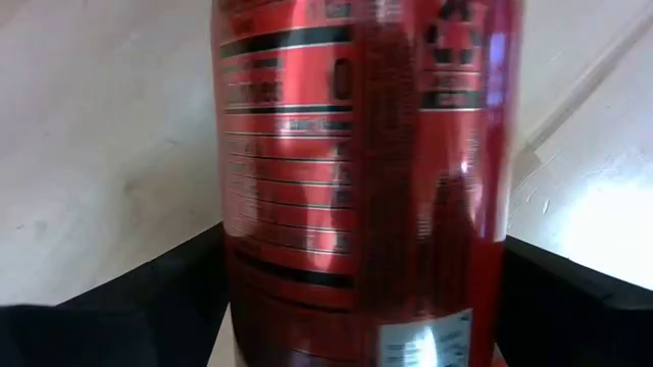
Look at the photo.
Input: What is the up/down distance the TCP must travel in the tool frame to align with the red can at (365, 91) (centimetres)? Just the number. Use signs: + is up.
Output: +5.0
